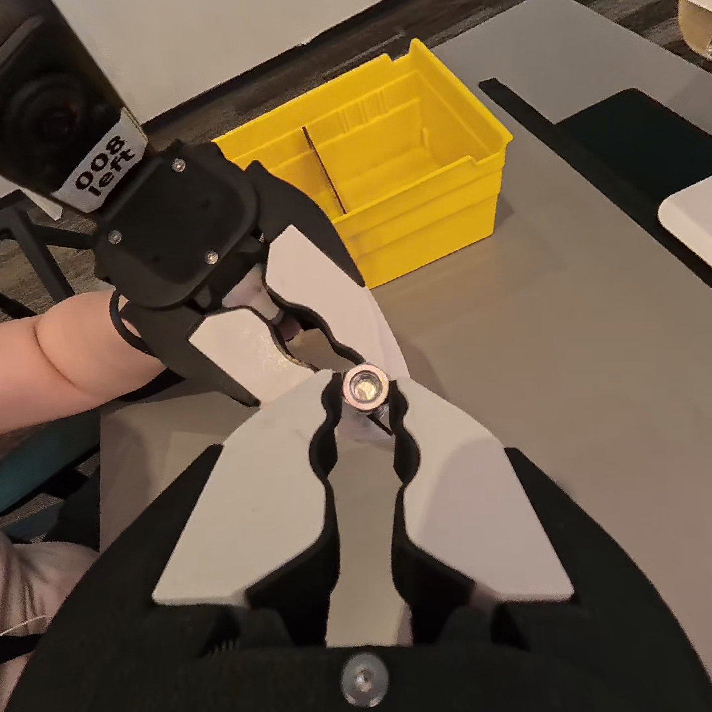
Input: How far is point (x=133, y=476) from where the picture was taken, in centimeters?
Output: It's 39.3 cm away.
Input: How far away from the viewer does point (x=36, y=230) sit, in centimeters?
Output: About 141.6 cm.
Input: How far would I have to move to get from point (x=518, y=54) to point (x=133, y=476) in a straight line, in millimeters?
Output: Just about 704 mm.
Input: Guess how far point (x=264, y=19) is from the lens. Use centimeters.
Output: 238.8 cm from the camera.
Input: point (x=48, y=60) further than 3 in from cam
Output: Yes
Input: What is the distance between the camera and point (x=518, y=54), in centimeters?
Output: I'd say 58.0 cm.
